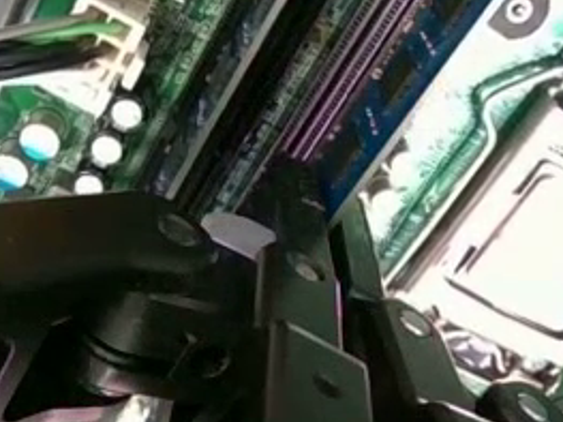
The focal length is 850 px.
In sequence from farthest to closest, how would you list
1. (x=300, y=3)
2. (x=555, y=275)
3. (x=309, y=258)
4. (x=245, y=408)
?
(x=555, y=275) > (x=300, y=3) > (x=309, y=258) > (x=245, y=408)

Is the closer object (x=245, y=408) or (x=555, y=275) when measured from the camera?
(x=245, y=408)

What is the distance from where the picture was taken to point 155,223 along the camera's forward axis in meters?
0.114

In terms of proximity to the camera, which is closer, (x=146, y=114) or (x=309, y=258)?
(x=309, y=258)

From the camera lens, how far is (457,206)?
0.595ft

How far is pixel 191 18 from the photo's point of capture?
0.164 metres

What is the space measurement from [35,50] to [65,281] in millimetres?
47

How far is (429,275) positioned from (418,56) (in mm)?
55

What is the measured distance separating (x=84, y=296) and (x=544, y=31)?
10.8cm

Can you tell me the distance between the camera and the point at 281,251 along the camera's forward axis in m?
0.128

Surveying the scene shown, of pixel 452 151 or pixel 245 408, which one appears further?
pixel 452 151

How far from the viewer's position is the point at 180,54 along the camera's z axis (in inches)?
6.57

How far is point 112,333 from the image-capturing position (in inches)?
4.28

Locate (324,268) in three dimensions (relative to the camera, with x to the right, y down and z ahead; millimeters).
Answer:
(6, 9, 131)

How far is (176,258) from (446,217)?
0.286 ft

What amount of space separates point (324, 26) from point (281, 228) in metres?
0.046

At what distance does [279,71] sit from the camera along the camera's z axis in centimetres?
16.4

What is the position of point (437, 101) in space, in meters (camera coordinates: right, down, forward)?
(0.031, -0.021, 0.173)

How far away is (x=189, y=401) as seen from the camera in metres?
0.111

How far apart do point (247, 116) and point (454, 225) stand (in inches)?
2.01

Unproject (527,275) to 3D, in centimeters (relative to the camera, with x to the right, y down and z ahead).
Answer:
(5.4, 1.4, 18.7)

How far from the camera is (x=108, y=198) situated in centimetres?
11.3

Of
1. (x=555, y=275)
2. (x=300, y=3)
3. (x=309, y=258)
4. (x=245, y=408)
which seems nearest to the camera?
(x=245, y=408)
